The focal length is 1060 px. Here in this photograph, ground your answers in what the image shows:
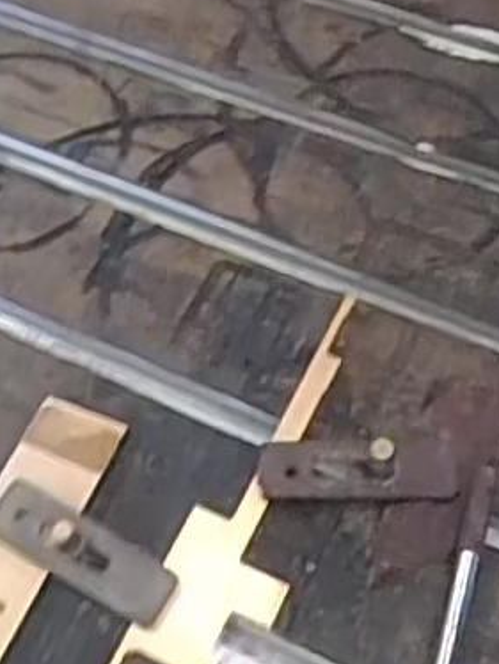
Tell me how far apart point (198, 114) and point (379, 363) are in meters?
0.204

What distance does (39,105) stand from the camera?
2.202ft

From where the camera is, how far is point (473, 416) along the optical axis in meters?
0.543

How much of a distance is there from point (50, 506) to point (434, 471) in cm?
19.0

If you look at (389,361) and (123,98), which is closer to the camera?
(389,361)

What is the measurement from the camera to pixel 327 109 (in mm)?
655

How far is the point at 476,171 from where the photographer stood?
0.625 metres

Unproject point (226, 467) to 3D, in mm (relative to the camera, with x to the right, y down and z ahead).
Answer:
(-12, 70, 553)

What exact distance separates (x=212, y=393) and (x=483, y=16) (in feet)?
1.032

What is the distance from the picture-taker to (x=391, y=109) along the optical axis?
64.6 cm

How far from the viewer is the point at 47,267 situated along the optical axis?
614mm

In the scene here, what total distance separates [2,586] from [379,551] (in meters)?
0.181

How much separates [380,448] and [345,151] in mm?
212

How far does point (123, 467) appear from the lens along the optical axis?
21.78 inches

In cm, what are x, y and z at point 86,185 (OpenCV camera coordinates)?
(-9.9, -9.0, 64.4)

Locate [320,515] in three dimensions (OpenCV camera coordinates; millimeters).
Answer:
(36, 91, 531)

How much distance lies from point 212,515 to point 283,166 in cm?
22.0

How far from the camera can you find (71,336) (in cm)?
59.6

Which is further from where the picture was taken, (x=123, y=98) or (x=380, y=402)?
(x=123, y=98)

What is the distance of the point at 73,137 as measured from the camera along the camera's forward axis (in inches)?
25.86

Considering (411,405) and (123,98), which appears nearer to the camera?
(411,405)
